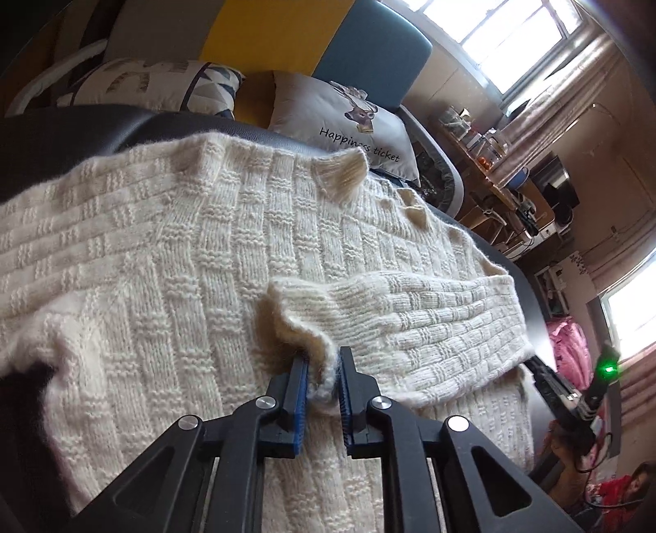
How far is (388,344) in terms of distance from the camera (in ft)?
0.495

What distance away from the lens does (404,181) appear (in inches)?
31.11

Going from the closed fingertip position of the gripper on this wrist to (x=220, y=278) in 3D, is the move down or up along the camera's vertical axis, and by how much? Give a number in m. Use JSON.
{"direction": "up", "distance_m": 0.039}

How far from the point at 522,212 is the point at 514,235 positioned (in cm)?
18.9

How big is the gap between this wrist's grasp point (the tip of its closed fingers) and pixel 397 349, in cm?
5.4

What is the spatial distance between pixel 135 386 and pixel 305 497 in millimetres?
90

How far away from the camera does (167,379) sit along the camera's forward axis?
88 millimetres

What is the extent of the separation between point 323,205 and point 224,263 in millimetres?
97

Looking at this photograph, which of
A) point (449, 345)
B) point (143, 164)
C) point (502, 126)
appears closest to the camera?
point (143, 164)

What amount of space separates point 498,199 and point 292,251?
1.511 metres

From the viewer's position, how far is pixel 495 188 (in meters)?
0.911

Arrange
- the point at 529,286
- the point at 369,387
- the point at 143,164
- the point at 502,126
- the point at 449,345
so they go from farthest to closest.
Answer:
1. the point at 502,126
2. the point at 529,286
3. the point at 449,345
4. the point at 143,164
5. the point at 369,387

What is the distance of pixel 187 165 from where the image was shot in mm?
138

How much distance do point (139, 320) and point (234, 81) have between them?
0.727m

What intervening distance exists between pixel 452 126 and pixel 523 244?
1056mm

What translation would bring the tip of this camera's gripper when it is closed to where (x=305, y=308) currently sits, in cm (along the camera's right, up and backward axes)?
(-0.9, 2.4, 0.1)

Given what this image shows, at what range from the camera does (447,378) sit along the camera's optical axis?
6.39 inches

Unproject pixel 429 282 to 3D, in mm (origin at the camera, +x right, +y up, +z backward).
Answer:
(91, 4, -202)

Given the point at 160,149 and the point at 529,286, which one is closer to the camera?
the point at 160,149

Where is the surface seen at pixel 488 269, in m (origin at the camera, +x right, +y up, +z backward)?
(0.236, 0.025, -0.303)

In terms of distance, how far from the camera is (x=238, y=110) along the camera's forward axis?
21.94 inches

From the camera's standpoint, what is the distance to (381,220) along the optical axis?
0.729 ft

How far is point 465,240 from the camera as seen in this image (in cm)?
29.8

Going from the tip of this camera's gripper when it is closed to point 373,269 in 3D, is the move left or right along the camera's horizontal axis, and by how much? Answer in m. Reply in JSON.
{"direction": "right", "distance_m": 0.038}

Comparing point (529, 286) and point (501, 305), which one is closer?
point (501, 305)

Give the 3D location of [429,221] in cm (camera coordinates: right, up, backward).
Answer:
(12.4, 7.6, -26.8)
